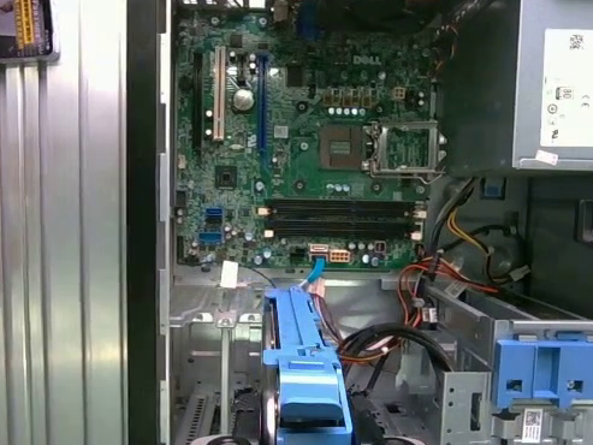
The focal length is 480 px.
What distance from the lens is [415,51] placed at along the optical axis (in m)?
0.461

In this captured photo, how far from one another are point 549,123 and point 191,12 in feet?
1.046

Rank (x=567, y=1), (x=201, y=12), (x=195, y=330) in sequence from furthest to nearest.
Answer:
(x=195, y=330) > (x=201, y=12) > (x=567, y=1)

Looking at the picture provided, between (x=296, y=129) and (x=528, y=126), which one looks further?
(x=296, y=129)

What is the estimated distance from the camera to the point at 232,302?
15.30 inches

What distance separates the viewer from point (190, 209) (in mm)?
455

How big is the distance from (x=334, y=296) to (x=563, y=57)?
10.98 inches

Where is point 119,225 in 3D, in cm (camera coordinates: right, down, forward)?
(-17.8, 0.3, 47.0)

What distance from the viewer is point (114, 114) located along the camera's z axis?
18.25 inches

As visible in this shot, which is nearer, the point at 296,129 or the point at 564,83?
the point at 564,83

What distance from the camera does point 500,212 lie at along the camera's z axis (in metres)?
0.488

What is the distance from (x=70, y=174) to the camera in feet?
1.521

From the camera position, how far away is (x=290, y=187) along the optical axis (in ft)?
1.512

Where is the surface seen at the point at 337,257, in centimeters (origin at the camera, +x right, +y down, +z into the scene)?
(3.9, 3.4, 45.9)

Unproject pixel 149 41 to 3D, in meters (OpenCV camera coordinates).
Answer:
(-0.092, -0.114, 0.295)

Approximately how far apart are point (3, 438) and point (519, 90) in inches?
22.65

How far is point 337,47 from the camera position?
455 millimetres

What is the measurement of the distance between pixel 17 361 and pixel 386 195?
16.23 inches

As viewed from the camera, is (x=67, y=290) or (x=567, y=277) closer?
(x=567, y=277)

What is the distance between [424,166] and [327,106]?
109 millimetres

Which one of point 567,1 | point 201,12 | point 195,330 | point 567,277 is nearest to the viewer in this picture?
point 567,1

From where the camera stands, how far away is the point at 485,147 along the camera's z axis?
370 mm

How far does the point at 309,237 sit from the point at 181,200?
0.128 m
